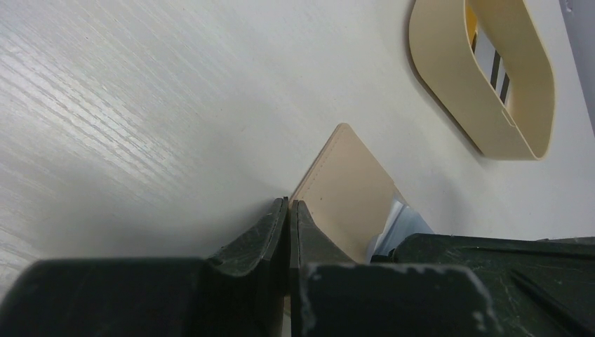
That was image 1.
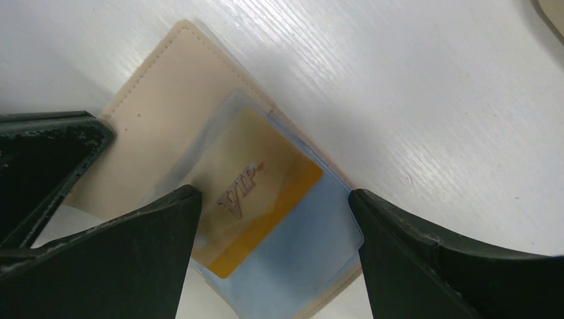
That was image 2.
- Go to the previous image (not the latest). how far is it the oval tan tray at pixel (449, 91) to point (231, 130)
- 0.166 m
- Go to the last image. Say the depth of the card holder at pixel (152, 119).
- 0.145 m
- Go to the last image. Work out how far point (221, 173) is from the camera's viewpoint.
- 0.145 m
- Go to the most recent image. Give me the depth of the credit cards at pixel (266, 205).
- 0.148 m
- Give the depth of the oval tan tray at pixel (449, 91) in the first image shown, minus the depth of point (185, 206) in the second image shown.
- 0.095 m
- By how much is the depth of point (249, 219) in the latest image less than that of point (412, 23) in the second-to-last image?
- 0.062 m
